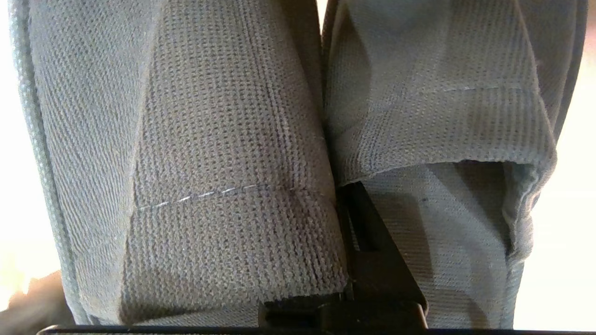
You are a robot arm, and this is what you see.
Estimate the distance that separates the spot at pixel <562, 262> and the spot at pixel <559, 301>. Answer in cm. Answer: Roughly 5.3 centimeters.
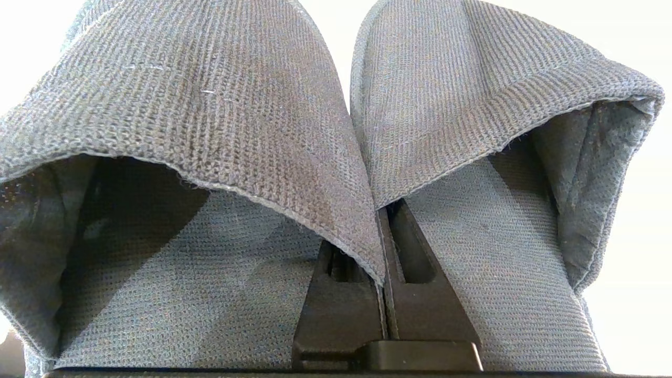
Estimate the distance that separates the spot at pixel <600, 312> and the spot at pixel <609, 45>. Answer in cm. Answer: Roughly 43.9 centimeters.
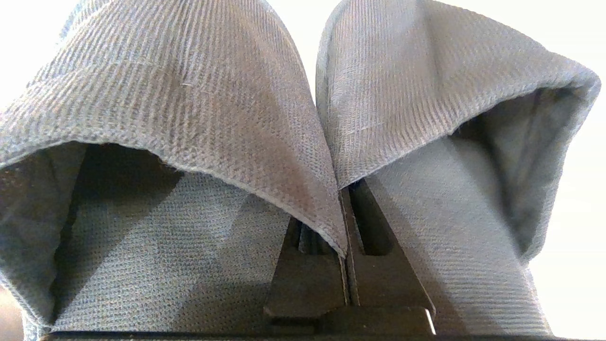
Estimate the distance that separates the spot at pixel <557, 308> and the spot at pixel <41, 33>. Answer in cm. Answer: Roughly 92.8 centimeters.
